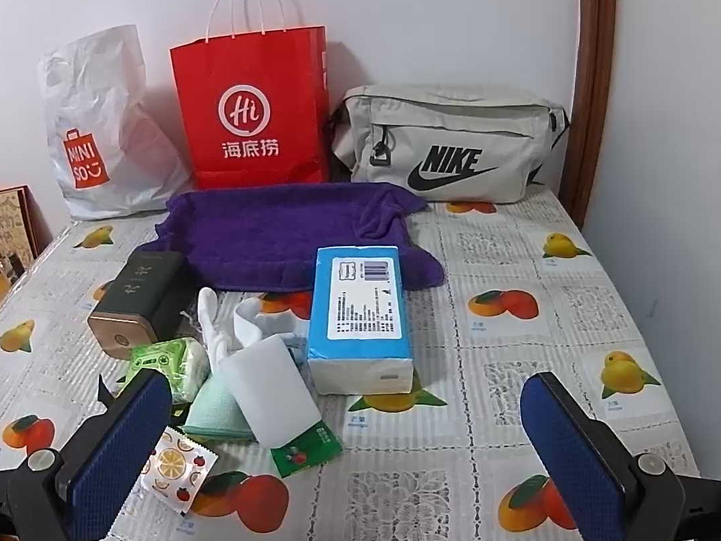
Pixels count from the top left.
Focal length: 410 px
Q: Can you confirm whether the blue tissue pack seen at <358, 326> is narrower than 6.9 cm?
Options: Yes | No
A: No
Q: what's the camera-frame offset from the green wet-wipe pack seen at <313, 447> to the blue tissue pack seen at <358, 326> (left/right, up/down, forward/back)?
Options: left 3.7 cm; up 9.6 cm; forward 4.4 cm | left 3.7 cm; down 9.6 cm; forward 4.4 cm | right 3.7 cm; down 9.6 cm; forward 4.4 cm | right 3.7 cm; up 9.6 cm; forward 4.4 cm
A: right 3.7 cm; up 9.6 cm; forward 4.4 cm
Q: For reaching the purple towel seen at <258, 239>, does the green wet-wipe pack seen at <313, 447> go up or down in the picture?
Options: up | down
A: up
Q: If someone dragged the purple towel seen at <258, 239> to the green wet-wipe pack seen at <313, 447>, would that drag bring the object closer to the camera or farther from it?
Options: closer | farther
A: closer
